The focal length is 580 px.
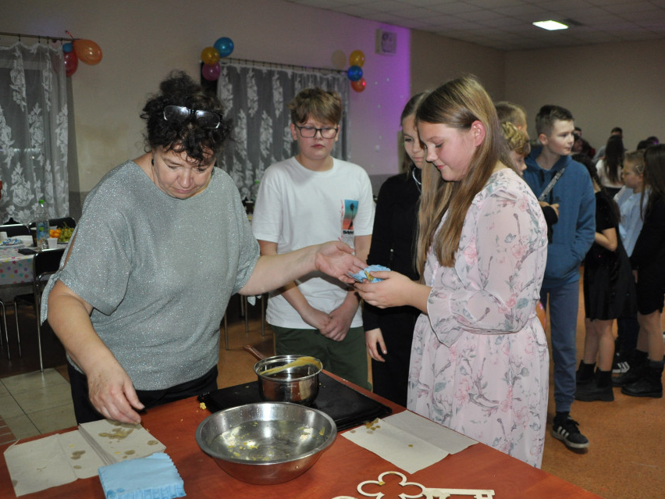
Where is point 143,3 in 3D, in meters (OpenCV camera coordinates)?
(-1.85, -2.41, 5.80)

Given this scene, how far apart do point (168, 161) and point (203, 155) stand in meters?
0.08

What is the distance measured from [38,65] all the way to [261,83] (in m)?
2.33

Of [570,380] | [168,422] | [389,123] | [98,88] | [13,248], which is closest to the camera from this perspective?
[168,422]

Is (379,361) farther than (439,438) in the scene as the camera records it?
Yes

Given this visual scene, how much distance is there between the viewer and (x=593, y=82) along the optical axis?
995 cm

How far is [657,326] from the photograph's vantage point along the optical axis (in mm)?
3430

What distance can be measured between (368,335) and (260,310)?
329 cm

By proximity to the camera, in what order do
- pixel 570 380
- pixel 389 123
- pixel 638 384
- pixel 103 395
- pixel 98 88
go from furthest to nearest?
pixel 389 123 > pixel 98 88 > pixel 638 384 > pixel 570 380 > pixel 103 395

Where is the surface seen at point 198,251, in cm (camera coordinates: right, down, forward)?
(-34, 1, 150)

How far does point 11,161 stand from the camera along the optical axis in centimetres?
519

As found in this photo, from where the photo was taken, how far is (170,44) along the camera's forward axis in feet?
19.8

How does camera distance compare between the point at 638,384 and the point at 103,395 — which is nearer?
the point at 103,395

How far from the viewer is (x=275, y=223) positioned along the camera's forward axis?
2.32 metres

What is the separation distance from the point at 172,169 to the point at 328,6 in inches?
256

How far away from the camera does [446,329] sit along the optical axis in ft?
4.85

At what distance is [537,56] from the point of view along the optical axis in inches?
413

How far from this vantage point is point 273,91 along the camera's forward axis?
683cm

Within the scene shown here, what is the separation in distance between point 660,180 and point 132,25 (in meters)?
4.88

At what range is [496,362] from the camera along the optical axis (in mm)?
1496

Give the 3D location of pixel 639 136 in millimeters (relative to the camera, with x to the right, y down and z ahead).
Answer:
(5131, -1890, 9585)

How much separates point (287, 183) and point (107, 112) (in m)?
4.05

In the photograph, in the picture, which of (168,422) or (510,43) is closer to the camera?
(168,422)
